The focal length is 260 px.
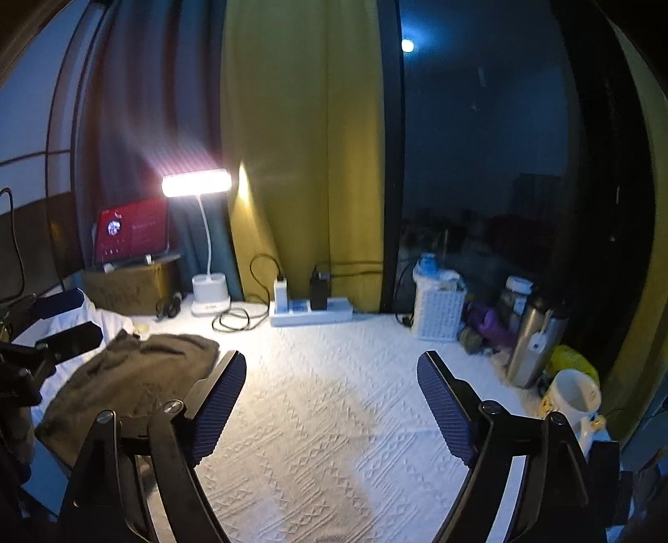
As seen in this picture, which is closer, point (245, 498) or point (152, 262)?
point (245, 498)

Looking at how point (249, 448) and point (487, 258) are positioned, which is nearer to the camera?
point (249, 448)

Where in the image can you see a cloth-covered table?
(334,417)

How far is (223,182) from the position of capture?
48.0cm

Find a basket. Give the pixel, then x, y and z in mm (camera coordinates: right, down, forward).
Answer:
[439,309], at (205, 41, 451)

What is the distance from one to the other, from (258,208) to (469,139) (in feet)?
1.697

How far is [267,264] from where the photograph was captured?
0.572m

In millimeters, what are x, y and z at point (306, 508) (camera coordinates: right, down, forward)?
(-23, 231, 197)

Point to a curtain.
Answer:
[301,146]

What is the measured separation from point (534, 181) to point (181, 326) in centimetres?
99.9

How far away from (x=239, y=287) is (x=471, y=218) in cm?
60.3

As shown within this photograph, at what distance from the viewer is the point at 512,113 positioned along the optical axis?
17.85 inches

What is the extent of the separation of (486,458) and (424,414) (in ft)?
0.998

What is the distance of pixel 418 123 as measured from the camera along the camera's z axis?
45.8cm

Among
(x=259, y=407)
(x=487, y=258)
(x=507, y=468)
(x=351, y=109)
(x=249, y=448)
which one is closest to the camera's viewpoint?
(x=507, y=468)

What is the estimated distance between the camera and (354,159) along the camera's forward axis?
43.5 centimetres

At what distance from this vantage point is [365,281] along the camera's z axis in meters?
0.557

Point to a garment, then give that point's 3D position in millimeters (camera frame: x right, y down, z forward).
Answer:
(125, 376), at (-355, 155, 327)

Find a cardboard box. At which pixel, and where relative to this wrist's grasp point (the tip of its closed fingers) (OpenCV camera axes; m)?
(129, 287), offset (-0.505, -0.034, 0.382)

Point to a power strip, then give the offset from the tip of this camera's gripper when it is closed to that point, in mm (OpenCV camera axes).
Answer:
(311, 313), offset (-39, 21, 422)

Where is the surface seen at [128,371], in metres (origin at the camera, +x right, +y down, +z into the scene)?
(-0.356, 0.149, 0.340)

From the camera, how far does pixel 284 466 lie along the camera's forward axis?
9.72 inches

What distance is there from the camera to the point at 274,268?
571 millimetres
